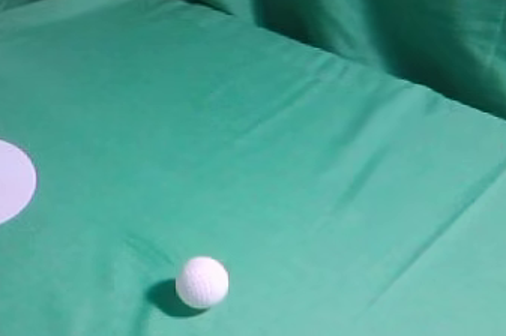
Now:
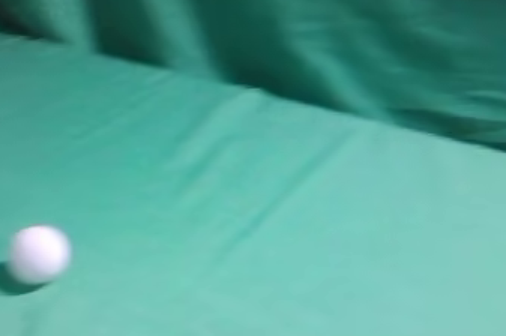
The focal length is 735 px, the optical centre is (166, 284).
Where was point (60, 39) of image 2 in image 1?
[222, 8]
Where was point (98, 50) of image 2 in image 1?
[260, 23]
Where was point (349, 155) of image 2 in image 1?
out of view
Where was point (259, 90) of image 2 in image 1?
[426, 87]
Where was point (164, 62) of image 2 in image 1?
[328, 42]
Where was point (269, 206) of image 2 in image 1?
[425, 237]
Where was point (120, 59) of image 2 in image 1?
[281, 32]
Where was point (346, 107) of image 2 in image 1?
out of view
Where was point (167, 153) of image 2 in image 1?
[325, 162]
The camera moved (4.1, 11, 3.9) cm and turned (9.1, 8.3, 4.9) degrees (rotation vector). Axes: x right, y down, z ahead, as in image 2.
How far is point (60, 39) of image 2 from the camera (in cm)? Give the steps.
Match in image 1: (222, 8)
Lens distortion: small
With the camera's turn undone = (222, 8) rotated by (-9.1, -8.3, -4.9) degrees = (97, 135)
Disparity in y = 135 − 39 = 96 px
Pixels from centre = 135 − 284 = -149 px
Depth = (focal length × move down − pixels from centre × move ahead) ÷ disparity = (735 × 11 − (-149) × 3.9) ÷ 96 = (8085 − (-581.1)) ÷ 96 = 8666.1 ÷ 96 = 90.3 cm
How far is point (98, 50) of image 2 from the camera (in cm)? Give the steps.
Match in image 1: (260, 23)
Lens distortion: small
With the camera's turn undone = (260, 23) rotated by (-9.1, -8.3, -4.9) degrees = (135, 147)
Disparity in y = 147 − 50 = 97 px
Pixels from centre = 147 − 284 = -137 px
Depth = (focal length × move down − pixels from centre × move ahead) ÷ disparity = (735 × 11 − (-137) × 3.9) ÷ 97 = (8085 − (-534.3)) ÷ 97 = 8619.3 ÷ 97 = 88.9 cm
